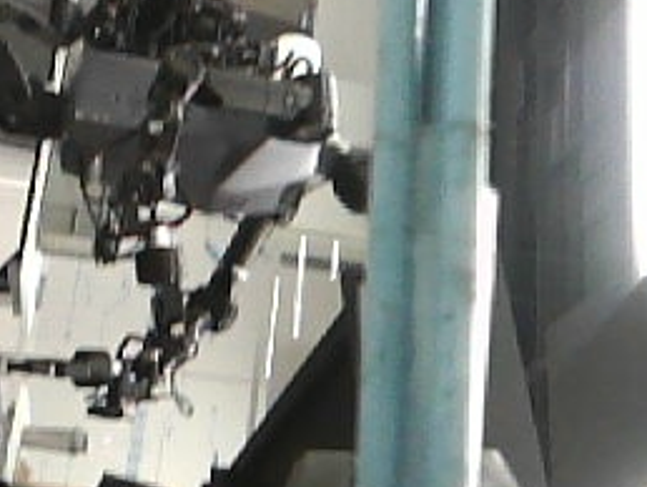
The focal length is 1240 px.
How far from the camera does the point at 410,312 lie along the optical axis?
3.38 inches

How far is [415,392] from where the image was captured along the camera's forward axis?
0.282ft

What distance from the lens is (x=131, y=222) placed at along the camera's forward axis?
185.2 cm

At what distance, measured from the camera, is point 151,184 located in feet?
6.118

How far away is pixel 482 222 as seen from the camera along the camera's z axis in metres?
0.088
